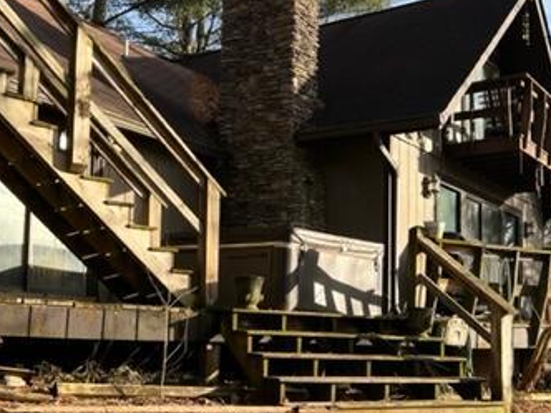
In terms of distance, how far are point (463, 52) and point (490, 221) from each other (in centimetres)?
421

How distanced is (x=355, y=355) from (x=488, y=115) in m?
6.94

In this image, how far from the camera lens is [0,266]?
9677 millimetres

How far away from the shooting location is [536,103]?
15101 millimetres

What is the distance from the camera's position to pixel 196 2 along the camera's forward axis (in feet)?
72.4

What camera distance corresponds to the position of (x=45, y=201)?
26.7 ft

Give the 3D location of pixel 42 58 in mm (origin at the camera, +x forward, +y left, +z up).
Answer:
(7645, 1984, 1253)

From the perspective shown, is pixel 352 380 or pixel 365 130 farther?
pixel 365 130

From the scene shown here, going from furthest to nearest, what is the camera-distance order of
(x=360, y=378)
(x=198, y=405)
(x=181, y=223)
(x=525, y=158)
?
(x=525, y=158)
(x=181, y=223)
(x=360, y=378)
(x=198, y=405)

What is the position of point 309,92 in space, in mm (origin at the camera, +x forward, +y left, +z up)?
(12868, -488, 1637)

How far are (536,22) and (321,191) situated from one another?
6.34 m

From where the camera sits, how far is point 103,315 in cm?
734

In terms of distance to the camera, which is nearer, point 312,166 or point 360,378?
point 360,378

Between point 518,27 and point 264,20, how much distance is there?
19.5 feet

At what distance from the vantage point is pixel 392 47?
14.6 metres

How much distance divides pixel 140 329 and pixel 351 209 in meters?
5.59

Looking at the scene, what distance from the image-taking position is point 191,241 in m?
10.5

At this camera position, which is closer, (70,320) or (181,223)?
(70,320)

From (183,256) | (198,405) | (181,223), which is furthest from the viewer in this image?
(181,223)

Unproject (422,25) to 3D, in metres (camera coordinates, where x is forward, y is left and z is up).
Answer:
(15.09, -2.46, 3.02)

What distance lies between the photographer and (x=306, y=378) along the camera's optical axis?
7.60 m

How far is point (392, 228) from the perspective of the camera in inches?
487

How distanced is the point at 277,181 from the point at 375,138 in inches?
57.5
